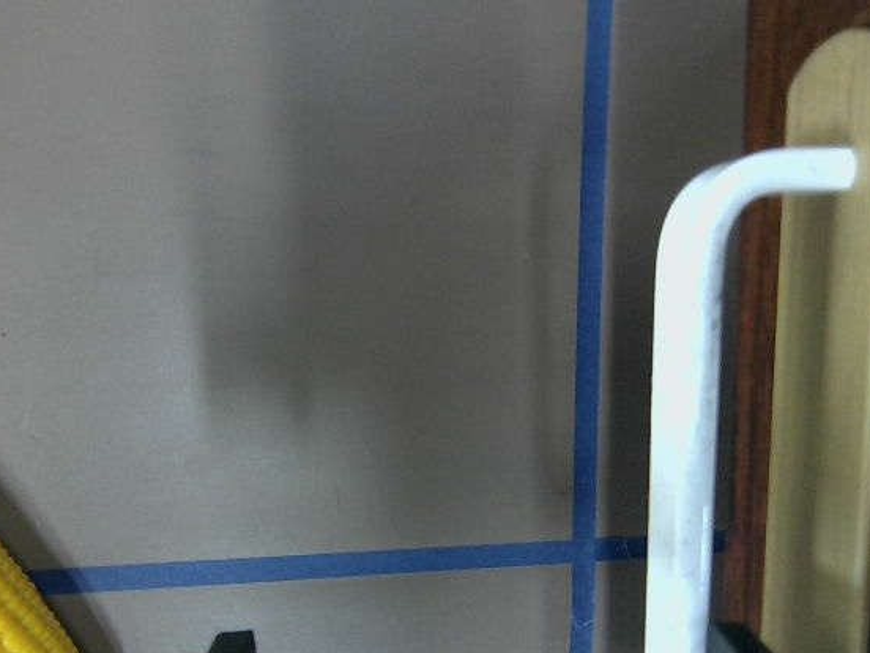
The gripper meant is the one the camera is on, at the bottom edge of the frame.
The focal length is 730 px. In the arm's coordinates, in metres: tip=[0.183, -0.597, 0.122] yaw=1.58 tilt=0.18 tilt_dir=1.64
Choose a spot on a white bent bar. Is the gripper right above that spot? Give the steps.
White bent bar: at (689, 473)
Where the gripper would land: (393, 497)
Gap right in the picture ≈ 0.034 m
Gap up in the picture ≈ 0.042 m
Picture right, in the arm's axes = (cos(yaw), sin(yaw)) = (cos(1.58), sin(1.58)) = (-0.009, 1.000)
Picture up, in the arm's axes = (-sin(yaw), cos(yaw)) = (-1.000, -0.009)
Move = gap right × picture right + gap up × picture up = 0.034 × (-0.009, 1.000) + 0.042 × (-1.000, -0.009) = (-0.042, 0.034) m
New position = tip + move = (0.183, -0.597) + (-0.042, 0.034) = (0.141, -0.563) m
Distance to move = √((-0.042)² + 0.034²) = 0.054 m
Lined up (within 0.02 m)? 0.054 ≥ 0.02, so no
